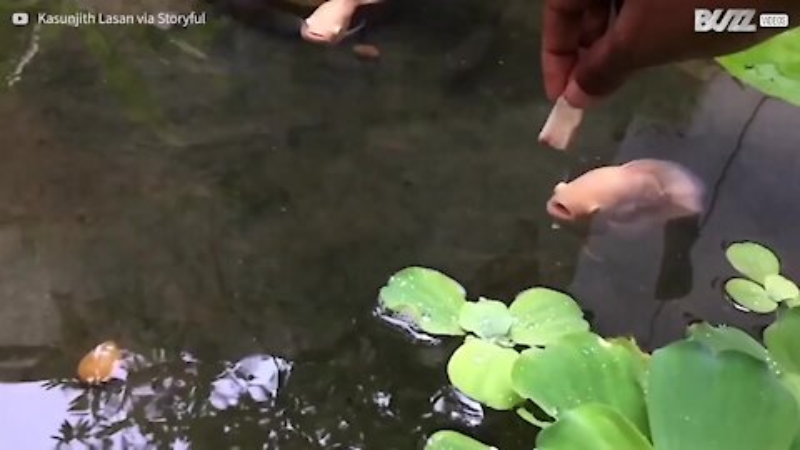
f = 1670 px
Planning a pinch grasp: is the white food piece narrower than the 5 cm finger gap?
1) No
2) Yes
2) Yes
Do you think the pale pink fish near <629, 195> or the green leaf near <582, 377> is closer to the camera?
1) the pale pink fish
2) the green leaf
2) the green leaf
